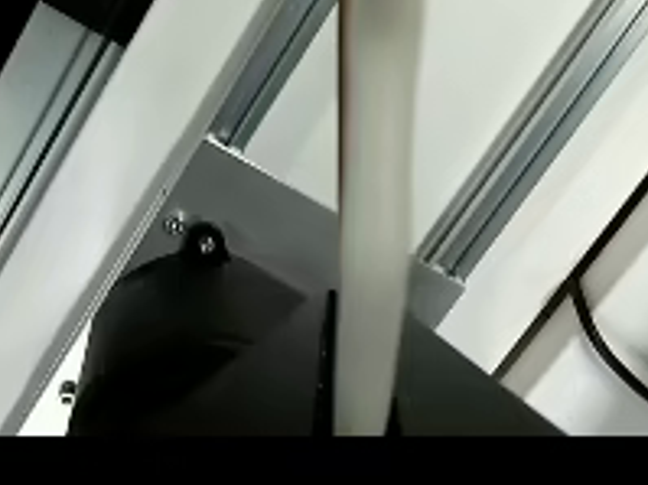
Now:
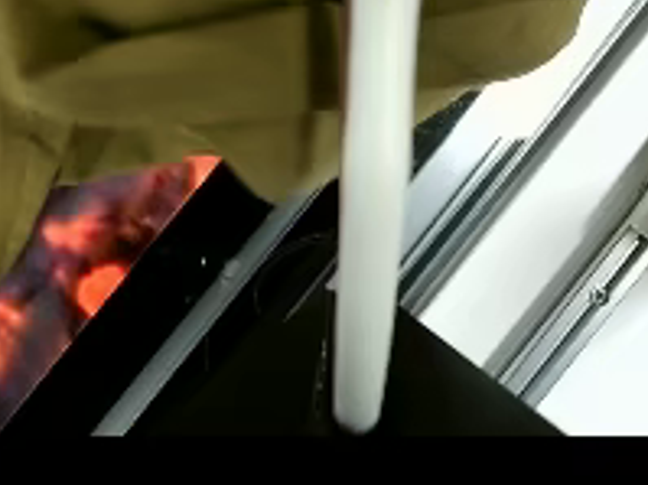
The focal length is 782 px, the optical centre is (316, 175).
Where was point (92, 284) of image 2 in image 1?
out of view
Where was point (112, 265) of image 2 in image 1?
out of view
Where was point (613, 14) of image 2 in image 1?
out of view
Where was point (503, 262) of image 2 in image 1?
out of view
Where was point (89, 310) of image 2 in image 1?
out of view
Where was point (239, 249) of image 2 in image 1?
out of view
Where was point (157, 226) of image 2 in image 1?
out of view
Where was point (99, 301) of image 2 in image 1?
out of view
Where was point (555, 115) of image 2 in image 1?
out of view
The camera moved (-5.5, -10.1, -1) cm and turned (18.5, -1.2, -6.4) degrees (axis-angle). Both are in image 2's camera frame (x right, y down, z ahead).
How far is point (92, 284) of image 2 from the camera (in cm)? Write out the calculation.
In image 1: out of view, so can't triangulate
Depth ≈ 35.5 cm
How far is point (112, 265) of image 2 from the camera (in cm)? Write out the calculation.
In image 1: out of view, so can't triangulate
Depth ≈ 35.5 cm
